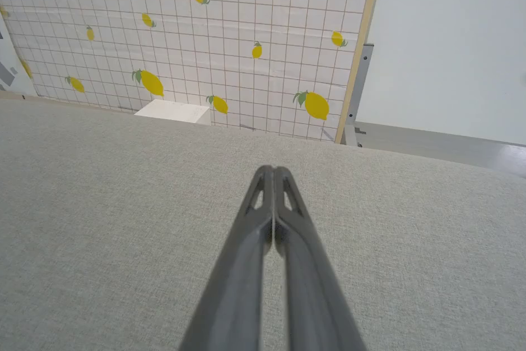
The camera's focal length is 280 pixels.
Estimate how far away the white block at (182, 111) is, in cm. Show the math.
Real size: about 24.1 cm
Edges: (144, 106), (209, 115)
Size in pixels = sqrt((209 - 144)^2 + (115 - 106)^2) = 66 px
Distance = focal length * real size / size in pixels = 280 * 24.1 / 66 = 102.2 cm
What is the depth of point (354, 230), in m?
0.28
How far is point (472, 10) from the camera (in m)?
0.81
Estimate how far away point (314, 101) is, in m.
0.90
